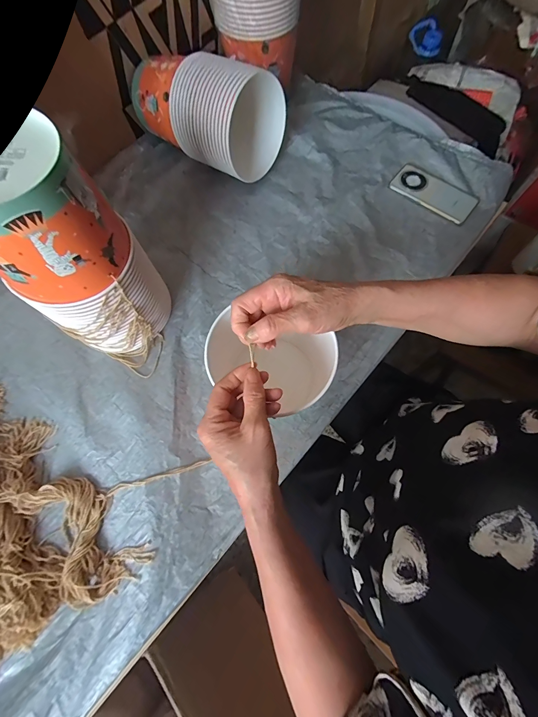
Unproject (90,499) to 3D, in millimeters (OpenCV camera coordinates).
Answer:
(-254, 202, 445)

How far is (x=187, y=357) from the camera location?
52.2 centimetres

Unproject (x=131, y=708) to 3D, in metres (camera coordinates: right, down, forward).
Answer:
(-0.262, 0.667, 0.594)

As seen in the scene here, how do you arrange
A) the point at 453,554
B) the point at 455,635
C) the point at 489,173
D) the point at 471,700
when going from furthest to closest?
the point at 489,173
the point at 453,554
the point at 455,635
the point at 471,700

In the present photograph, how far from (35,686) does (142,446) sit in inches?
11.73

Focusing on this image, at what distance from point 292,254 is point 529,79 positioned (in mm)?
1082

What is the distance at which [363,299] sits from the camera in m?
0.308

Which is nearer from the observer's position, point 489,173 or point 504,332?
point 504,332

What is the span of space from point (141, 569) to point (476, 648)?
0.387m

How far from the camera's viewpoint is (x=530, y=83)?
0.973 metres

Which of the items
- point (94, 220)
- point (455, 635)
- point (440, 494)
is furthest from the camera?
point (94, 220)

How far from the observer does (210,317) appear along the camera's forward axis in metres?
0.545

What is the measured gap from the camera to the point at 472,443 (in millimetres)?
277

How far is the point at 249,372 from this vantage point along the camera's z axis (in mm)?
333

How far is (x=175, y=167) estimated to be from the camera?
0.658 metres

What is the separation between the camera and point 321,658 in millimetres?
272

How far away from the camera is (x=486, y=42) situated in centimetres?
98.9

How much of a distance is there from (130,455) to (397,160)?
75.2 cm

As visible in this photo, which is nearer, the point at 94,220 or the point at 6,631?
the point at 94,220

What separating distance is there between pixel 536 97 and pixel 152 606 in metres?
1.684

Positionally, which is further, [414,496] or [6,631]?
[6,631]

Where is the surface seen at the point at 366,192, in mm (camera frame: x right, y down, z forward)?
(193, -330, 618)

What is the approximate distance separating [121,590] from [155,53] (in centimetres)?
91.2
